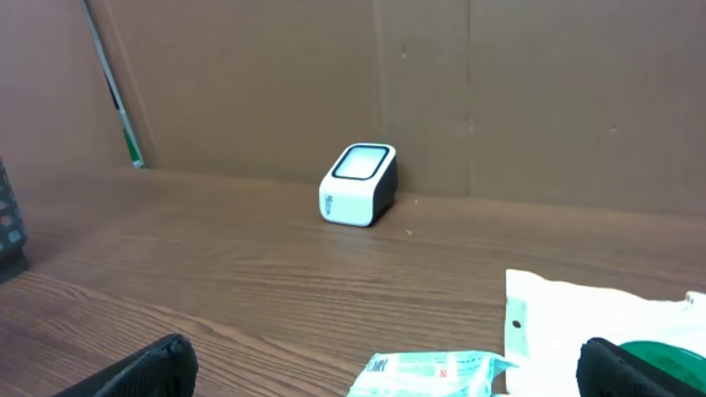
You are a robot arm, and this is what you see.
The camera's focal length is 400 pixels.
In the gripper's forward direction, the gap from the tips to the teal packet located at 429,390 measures 12 cm.
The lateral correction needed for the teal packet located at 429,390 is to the right.
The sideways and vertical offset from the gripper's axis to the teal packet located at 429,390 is 3 cm to the right and 14 cm down.
